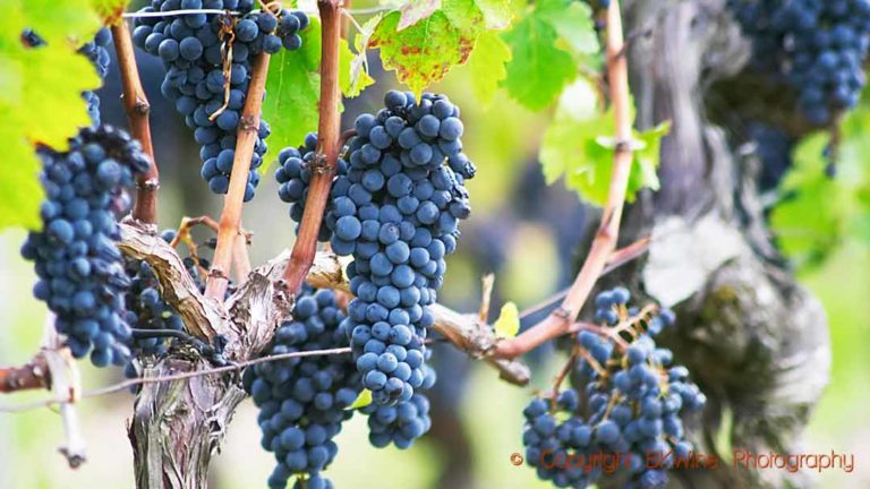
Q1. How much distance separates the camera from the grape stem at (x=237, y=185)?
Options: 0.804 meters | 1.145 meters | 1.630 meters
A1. 0.804 meters

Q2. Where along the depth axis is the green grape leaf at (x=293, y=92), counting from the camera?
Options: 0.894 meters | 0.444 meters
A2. 0.894 meters

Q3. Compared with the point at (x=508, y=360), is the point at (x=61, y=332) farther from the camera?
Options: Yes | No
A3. No

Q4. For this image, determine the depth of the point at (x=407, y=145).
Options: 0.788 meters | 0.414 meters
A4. 0.788 meters

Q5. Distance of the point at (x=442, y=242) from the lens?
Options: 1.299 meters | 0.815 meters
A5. 0.815 meters

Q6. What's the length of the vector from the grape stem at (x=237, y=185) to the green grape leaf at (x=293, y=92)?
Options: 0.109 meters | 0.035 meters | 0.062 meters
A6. 0.109 meters

